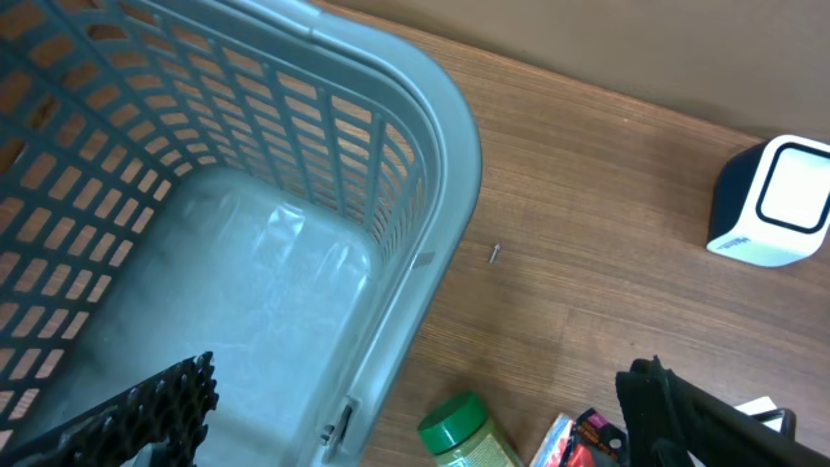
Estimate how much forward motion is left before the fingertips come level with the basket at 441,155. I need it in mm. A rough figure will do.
116mm
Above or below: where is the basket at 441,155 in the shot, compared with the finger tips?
above
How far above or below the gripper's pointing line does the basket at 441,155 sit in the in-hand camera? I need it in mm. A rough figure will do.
up: 21mm
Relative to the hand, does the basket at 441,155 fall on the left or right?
right
